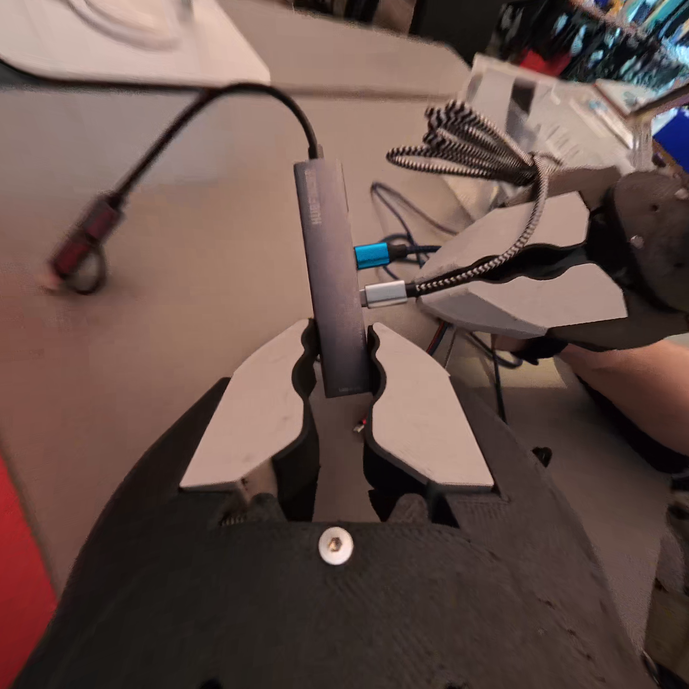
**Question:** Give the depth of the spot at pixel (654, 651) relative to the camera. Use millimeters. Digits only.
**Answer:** 262

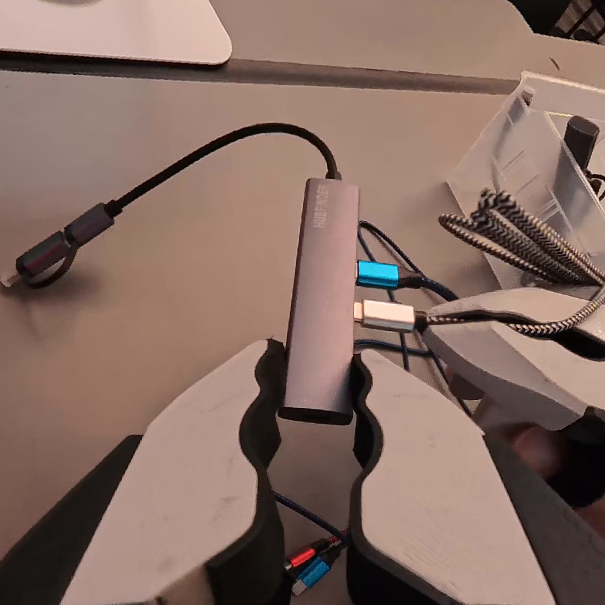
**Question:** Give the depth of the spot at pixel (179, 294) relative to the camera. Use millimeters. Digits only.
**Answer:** 272

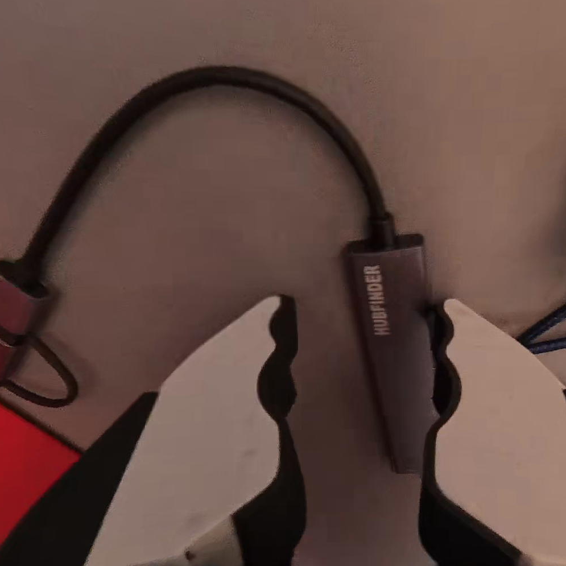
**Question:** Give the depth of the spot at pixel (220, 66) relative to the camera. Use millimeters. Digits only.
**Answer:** 109

